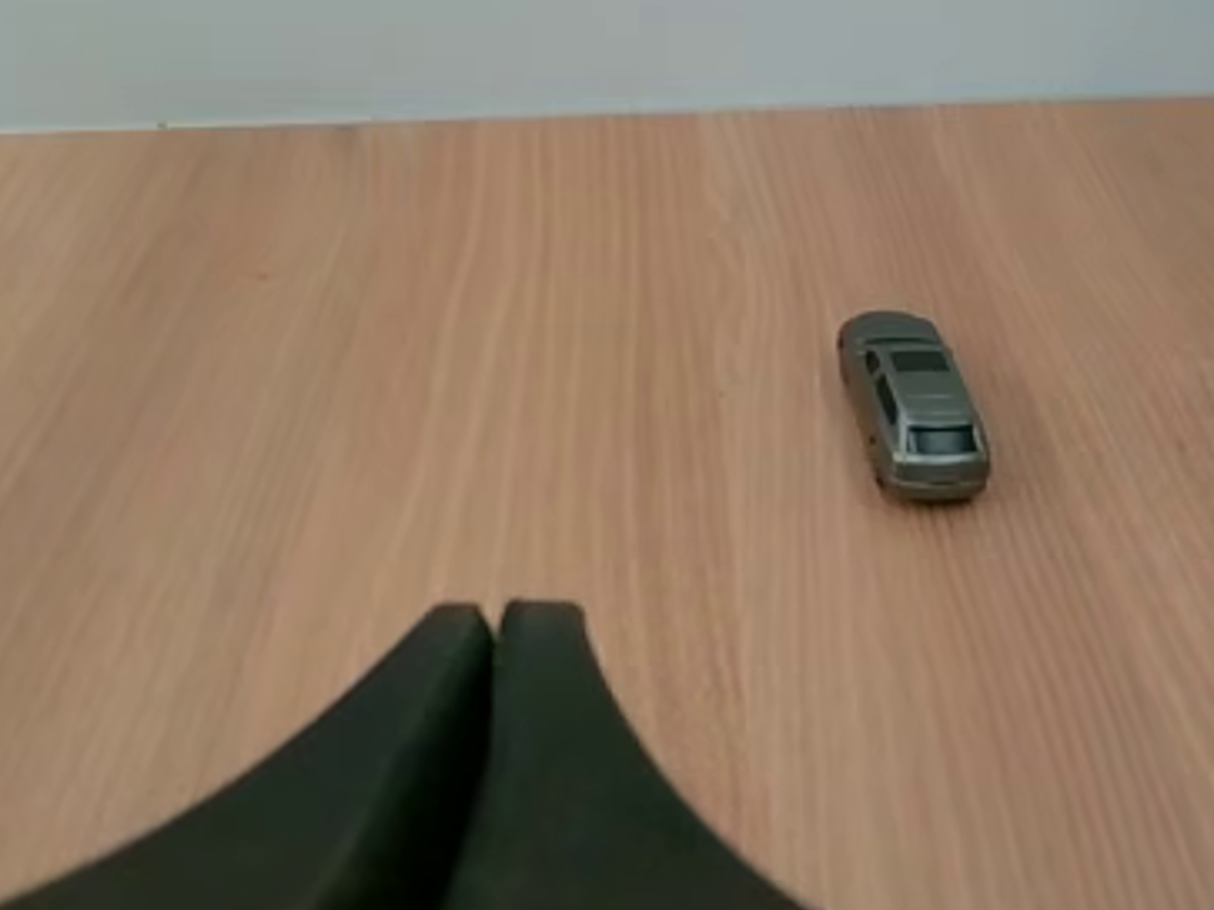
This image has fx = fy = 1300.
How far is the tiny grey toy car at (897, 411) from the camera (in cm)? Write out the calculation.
Actual size: about 2.7 cm
Endpoints: (861, 424), (966, 389)
Apparent size = sqrt((966 - 861)^2 + (424 - 389)^2) = 111 px
Distance = focal length * actual size / apparent size = 1300 * 2.7 / 111 = 31.6 cm
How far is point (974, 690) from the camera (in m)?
0.269
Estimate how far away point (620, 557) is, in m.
0.303
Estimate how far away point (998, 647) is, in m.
0.278
